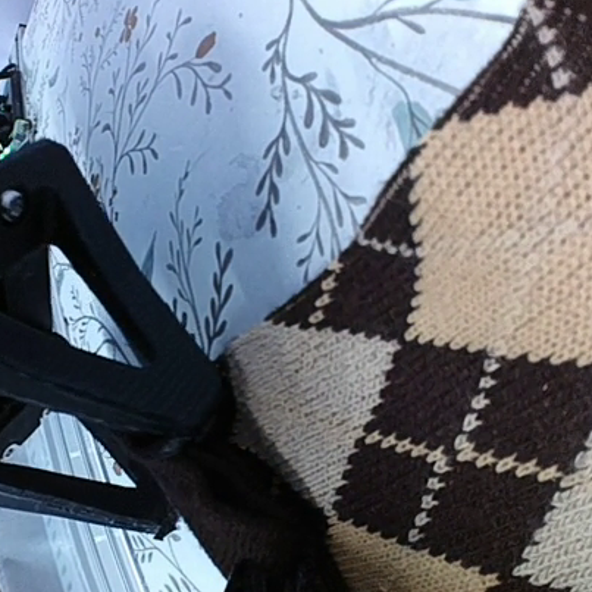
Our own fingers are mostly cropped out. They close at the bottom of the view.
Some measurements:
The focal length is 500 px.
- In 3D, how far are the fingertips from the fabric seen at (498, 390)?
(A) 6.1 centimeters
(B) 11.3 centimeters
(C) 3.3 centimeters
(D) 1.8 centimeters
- A
